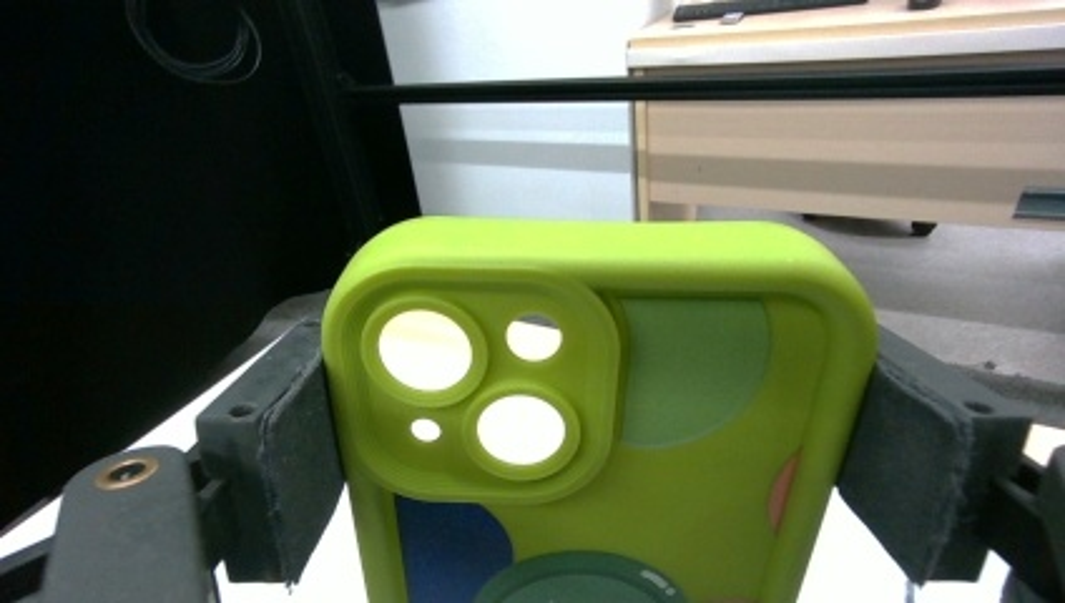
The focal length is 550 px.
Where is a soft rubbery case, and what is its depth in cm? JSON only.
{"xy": [601, 466], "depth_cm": 8.0}
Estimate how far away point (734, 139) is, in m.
1.31
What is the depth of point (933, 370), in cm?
7.3
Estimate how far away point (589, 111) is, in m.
1.42
